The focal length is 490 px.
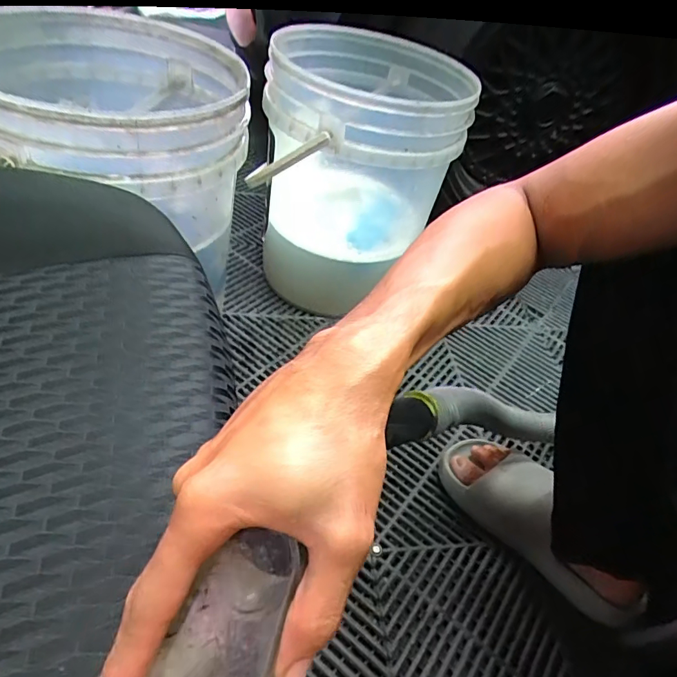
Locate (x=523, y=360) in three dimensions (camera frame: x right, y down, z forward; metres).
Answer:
(0.335, 0.039, 0.885)

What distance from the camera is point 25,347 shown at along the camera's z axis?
33.0 centimetres

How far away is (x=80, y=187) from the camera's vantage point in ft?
1.347

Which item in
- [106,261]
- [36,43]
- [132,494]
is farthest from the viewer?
[36,43]

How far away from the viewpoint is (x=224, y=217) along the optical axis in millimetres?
604

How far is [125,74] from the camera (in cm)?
63.4

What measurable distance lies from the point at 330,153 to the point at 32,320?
1.409 ft

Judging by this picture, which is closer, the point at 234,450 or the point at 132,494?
the point at 234,450

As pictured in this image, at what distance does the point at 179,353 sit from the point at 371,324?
0.164 meters

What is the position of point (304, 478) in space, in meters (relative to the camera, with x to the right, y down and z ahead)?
(-0.014, 0.057, 0.200)

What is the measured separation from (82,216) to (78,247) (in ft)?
0.084

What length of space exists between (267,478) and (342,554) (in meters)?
0.043

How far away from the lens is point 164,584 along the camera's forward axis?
0.622ft

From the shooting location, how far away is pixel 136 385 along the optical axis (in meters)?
0.324

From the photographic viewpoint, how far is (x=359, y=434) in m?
0.219

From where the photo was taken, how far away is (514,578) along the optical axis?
59.7 cm

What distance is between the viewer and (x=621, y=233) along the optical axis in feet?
1.007

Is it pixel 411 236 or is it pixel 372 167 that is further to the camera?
pixel 411 236

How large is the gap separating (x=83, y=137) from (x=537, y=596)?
68.8 centimetres

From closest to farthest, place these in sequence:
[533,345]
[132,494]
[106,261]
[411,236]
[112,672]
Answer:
[112,672], [132,494], [106,261], [411,236], [533,345]

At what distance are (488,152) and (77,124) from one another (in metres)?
0.844

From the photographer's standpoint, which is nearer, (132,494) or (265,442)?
(265,442)

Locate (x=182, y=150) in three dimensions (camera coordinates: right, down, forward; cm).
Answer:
(-15.0, -18.1, 47.2)
